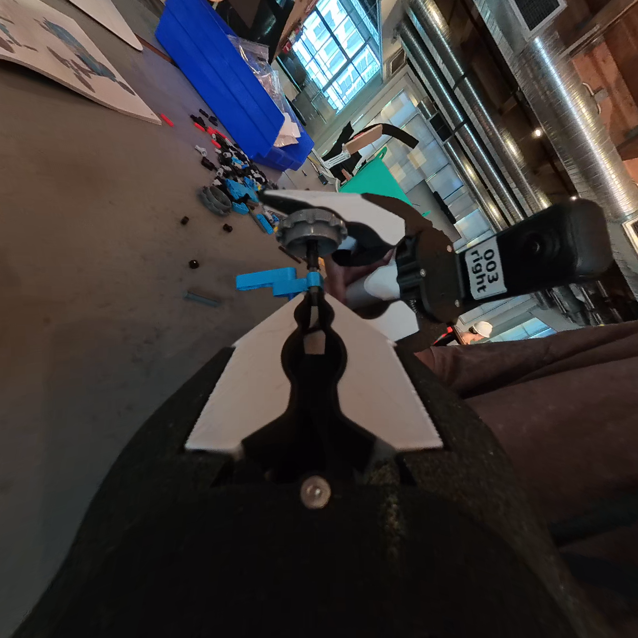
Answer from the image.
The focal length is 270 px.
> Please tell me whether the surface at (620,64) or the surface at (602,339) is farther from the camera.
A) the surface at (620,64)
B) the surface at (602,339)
A
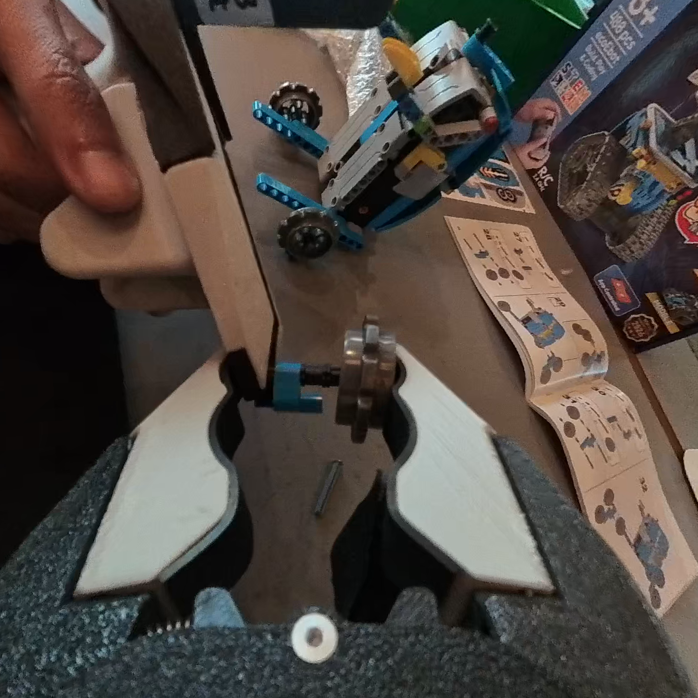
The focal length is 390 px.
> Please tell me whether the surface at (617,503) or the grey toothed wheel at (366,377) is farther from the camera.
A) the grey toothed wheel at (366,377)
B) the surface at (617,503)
B
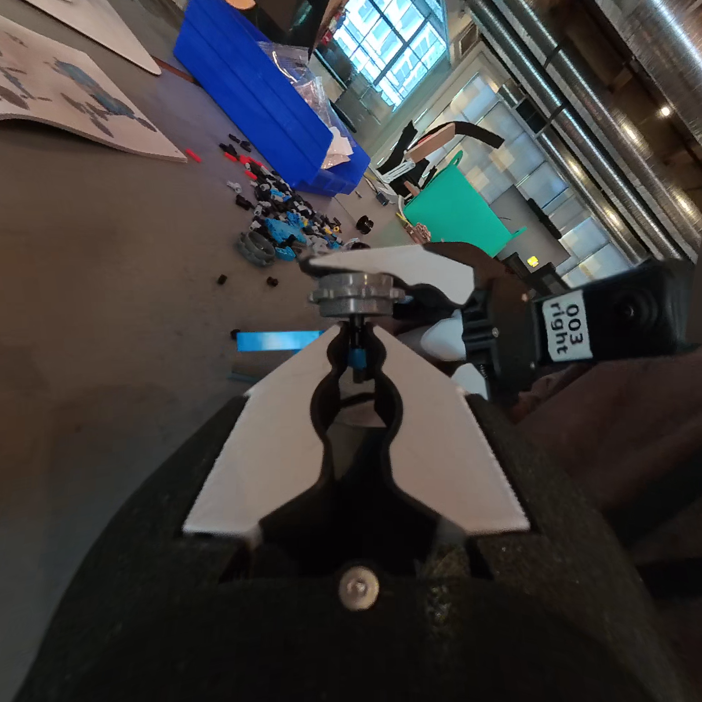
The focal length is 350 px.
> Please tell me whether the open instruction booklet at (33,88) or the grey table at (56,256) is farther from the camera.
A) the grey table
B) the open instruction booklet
B
